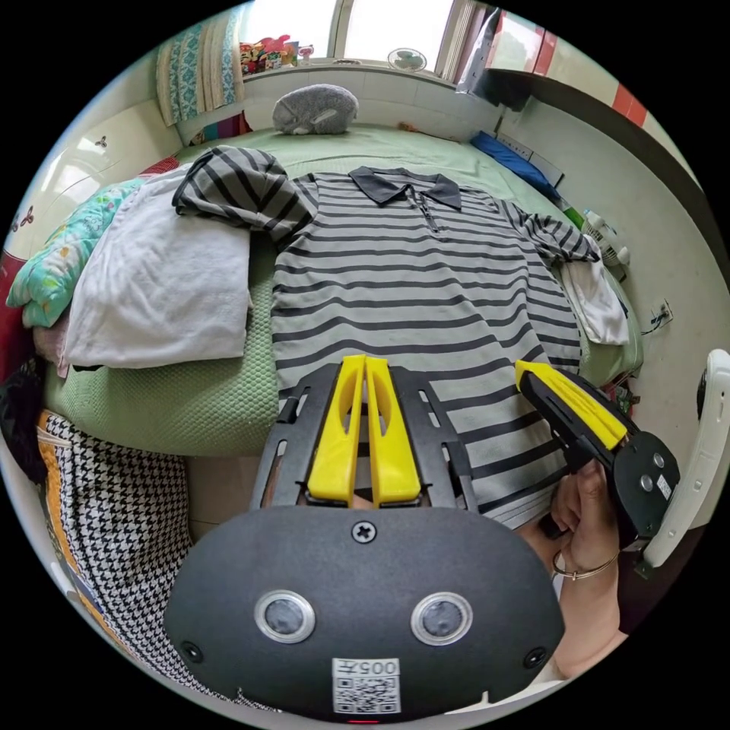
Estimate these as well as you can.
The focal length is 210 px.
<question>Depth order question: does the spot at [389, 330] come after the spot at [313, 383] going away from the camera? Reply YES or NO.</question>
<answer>YES</answer>
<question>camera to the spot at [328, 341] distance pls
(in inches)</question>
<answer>8.9 in</answer>
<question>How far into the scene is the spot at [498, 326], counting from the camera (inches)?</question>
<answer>10.1 in</answer>
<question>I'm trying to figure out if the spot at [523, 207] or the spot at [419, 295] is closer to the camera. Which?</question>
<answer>The spot at [419, 295]</answer>
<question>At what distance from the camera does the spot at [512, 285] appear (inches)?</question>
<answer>11.1 in</answer>
